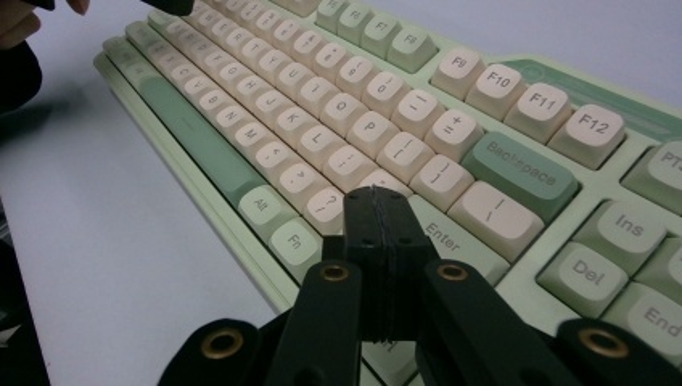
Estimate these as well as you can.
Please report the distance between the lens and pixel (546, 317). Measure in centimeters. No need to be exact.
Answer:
10 cm
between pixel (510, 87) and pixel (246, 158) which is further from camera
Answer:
Pixel (246, 158)
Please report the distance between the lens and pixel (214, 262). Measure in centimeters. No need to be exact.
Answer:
17 cm
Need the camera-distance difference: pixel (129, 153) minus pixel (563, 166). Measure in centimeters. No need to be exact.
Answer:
10 cm
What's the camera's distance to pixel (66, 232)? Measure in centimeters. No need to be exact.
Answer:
20 cm
